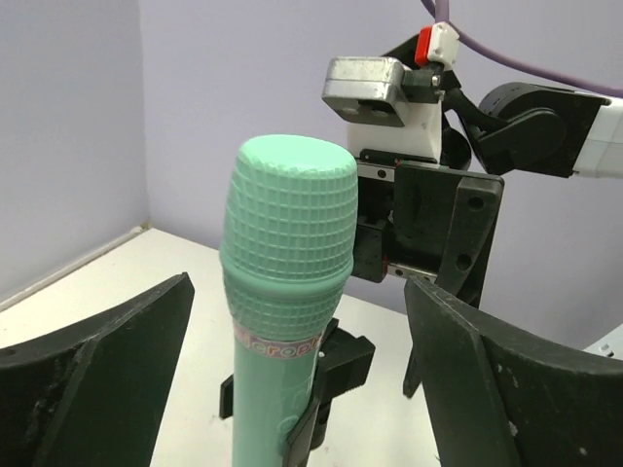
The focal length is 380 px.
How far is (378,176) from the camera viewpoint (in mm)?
241

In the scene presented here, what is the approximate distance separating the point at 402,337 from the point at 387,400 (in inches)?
5.71

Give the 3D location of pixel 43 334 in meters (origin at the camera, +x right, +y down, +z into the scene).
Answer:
(-0.392, 0.139, 0.545)

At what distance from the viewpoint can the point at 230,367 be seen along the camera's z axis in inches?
21.65

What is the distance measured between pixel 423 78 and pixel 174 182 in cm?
72.2

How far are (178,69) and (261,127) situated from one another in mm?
191

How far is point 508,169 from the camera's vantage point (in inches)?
10.71

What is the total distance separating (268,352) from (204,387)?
0.43 metres

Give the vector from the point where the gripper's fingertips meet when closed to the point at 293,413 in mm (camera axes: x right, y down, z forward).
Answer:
(-2, 54, 8)

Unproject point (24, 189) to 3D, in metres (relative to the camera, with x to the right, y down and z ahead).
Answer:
(-0.441, -0.075, 0.574)

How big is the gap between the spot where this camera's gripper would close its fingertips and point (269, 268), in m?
0.04

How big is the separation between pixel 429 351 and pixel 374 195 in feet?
0.51

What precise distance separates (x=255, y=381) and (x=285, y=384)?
0.038ft

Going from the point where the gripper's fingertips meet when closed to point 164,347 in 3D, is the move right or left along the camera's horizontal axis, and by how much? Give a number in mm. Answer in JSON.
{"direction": "left", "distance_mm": 42}

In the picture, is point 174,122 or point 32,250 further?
point 174,122

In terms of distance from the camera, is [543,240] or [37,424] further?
[543,240]

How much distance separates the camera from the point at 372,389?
1.824ft

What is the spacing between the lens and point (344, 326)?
2.192 feet

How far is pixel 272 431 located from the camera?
0.16 meters

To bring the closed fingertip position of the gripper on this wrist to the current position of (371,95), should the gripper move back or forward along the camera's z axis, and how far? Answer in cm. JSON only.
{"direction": "forward", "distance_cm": 4.6}

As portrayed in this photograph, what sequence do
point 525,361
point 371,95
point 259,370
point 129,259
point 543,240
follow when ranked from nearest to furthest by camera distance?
point 525,361 → point 259,370 → point 371,95 → point 543,240 → point 129,259

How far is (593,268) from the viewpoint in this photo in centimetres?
63.5

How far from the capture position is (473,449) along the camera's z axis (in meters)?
0.09

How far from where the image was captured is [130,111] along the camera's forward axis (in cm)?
73.2

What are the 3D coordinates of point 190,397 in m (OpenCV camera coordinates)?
(-0.162, 0.209, 0.496)

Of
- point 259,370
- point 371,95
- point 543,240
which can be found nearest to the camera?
point 259,370

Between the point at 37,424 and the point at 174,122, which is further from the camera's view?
the point at 174,122
